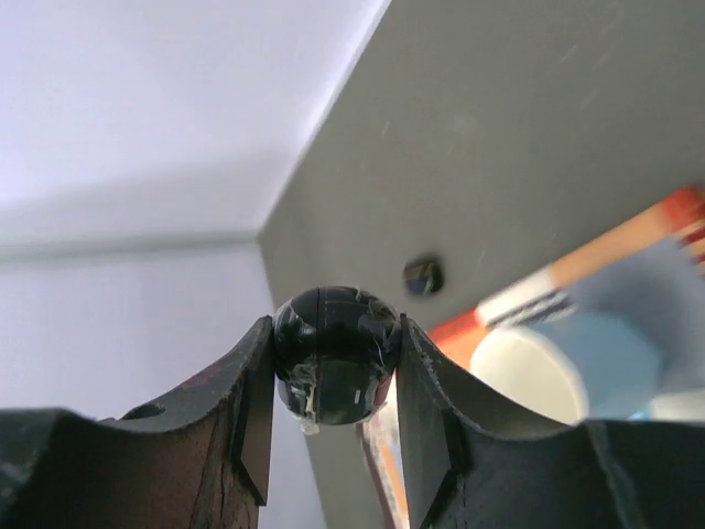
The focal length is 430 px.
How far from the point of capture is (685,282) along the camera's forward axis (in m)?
0.269

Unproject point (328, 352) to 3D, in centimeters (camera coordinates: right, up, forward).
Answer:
(-0.7, -2.4, 12.3)

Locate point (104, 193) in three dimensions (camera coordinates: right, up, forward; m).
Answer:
(-0.442, 0.133, 0.763)

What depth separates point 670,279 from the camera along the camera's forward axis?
276mm

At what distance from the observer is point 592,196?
0.327 meters

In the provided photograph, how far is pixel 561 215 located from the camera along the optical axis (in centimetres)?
35.0

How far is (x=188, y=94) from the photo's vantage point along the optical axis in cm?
61.0

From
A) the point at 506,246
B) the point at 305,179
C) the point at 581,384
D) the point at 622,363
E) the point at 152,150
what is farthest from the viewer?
the point at 305,179

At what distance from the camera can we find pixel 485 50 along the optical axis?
401 mm

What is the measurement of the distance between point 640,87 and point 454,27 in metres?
0.209

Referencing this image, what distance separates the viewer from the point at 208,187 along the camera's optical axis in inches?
32.90

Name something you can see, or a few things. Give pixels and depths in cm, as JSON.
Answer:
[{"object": "glossy black rounded charging case", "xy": [336, 353], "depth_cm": 12.3}]

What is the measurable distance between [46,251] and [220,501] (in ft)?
3.368

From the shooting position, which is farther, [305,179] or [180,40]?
[305,179]

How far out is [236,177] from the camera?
833 mm

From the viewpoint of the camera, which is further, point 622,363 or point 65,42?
point 65,42

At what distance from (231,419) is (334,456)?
78.8 centimetres

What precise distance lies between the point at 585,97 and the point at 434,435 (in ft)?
1.102
